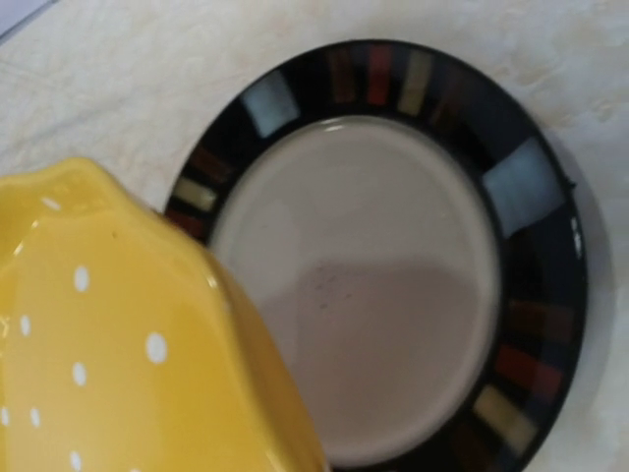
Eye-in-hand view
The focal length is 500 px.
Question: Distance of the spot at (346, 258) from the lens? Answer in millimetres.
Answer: roughly 225 mm

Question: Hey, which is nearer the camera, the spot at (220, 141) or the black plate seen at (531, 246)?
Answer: the black plate seen at (531, 246)

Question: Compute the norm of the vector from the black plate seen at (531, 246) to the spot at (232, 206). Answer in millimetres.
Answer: roughly 157 mm

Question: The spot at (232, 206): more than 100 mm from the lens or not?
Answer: yes

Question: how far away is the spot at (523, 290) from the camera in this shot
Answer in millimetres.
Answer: roughly 169 mm

